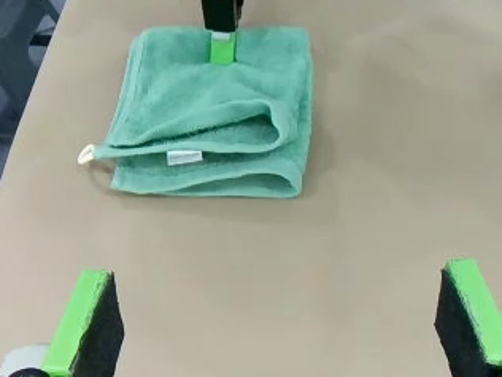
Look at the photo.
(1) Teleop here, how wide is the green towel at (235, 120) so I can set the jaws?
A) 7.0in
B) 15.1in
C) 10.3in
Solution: A
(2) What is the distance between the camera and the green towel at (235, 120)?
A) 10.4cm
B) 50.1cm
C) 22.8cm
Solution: B
